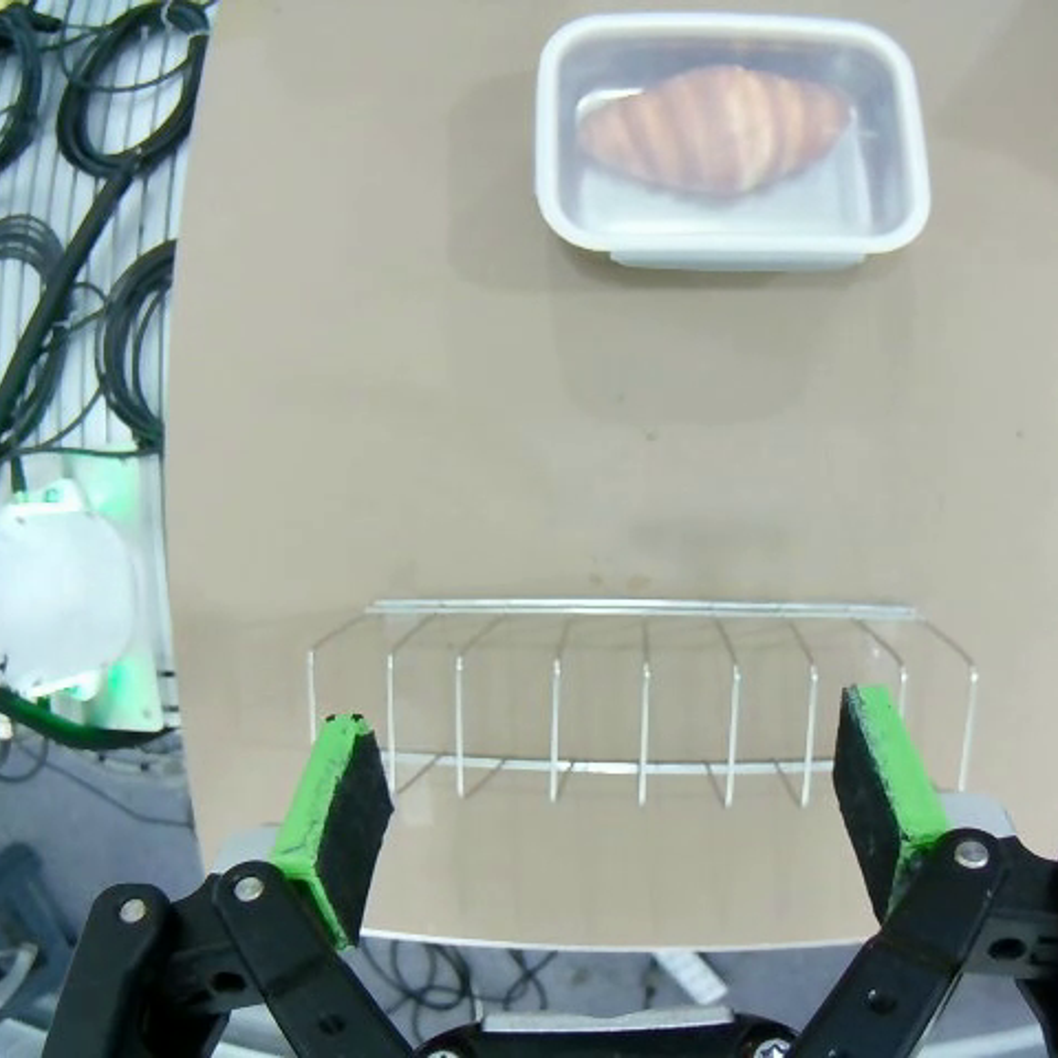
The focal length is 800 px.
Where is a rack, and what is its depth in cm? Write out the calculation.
Location: (563, 688)
Edge pixels: (640, 803), (644, 601)
Size in pixels = sqrt((644 - 640)^2 + (803 - 601)^2) = 202 px
Real size: about 11.4 cm
Depth = focal length * real size / size in pixels = 800 * 11.4 / 202 = 45.1 cm
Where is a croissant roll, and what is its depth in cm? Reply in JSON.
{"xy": [713, 131], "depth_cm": 36.7}
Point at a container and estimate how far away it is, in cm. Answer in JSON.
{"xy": [832, 192], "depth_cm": 42.4}
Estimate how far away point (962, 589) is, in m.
0.424
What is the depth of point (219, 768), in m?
0.441
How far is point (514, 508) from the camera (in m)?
0.431
